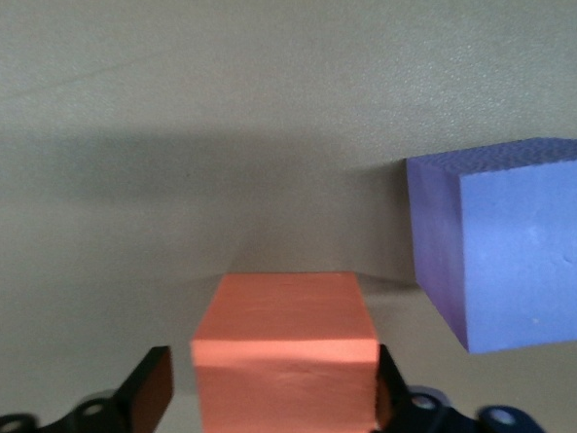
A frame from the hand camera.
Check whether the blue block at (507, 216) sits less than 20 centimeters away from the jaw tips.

yes

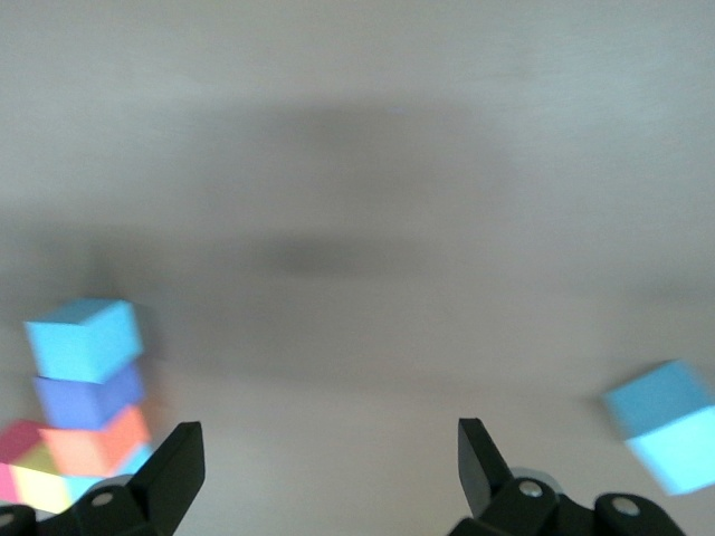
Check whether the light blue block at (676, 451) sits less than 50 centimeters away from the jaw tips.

yes

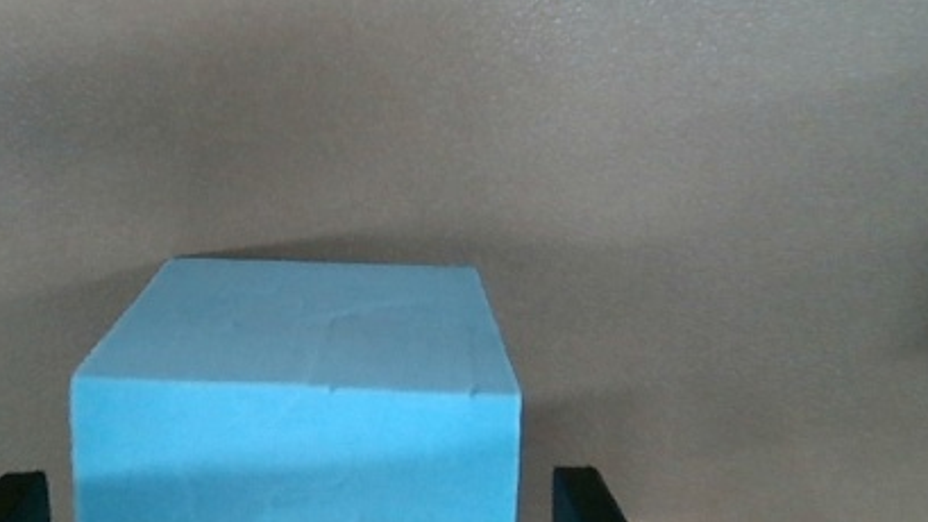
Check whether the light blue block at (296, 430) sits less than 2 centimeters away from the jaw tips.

no

